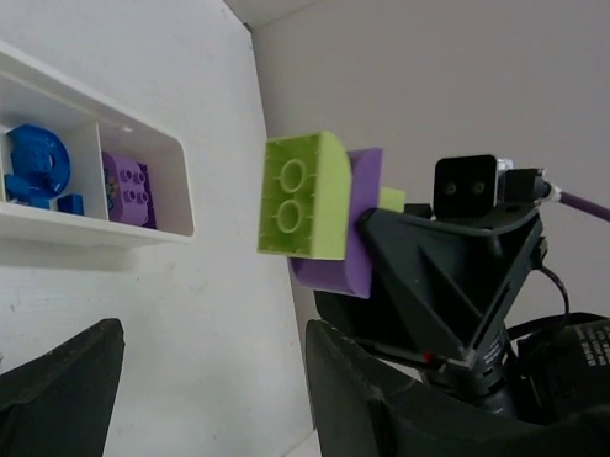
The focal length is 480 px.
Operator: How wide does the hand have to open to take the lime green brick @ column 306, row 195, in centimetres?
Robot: 3.4
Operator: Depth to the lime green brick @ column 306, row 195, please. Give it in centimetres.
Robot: 18.0
